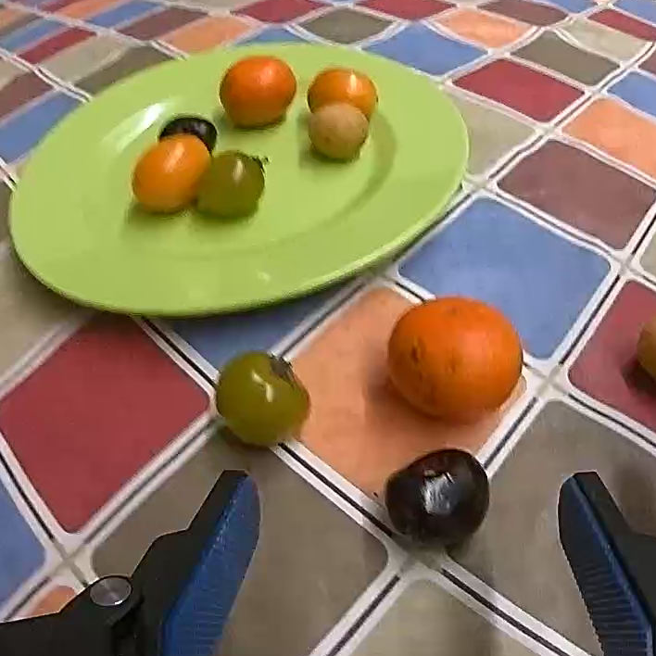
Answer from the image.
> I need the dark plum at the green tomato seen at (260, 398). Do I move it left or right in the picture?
left
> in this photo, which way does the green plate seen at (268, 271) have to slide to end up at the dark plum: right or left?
right
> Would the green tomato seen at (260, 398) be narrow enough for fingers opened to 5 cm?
yes
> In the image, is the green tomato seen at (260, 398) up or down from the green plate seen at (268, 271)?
down
